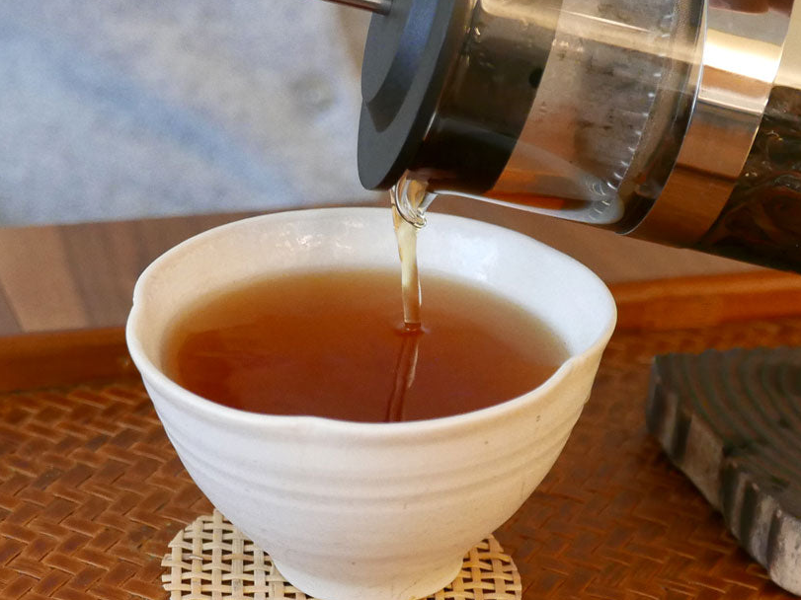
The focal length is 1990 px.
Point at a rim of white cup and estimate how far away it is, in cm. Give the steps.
Position in the image: (359, 423)
Opposite edges: (124, 337), (606, 341)
Span in the image = √((606 − 124)² + (341 − 337)²) = 482 px
Physical span ≈ 10.9 cm
Distance from the camera = focal length × physical span ÷ span in the image = 1990 × 10.9 ÷ 482 = 45.0 cm
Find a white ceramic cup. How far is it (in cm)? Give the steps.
Position in the image: (368, 470)
Opposite edges: (157, 411), (585, 398)
Span in the image = √((585 − 157)² + (411 − 398)²) = 428 px
Physical span ≈ 10.2 cm
Distance from the camera = focal length × physical span ÷ span in the image = 1990 × 10.2 ÷ 428 = 47.4 cm
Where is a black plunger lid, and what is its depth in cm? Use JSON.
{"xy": [422, 24], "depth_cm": 47.4}
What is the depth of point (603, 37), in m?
0.483
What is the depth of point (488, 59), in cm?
47.0
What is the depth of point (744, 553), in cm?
53.0
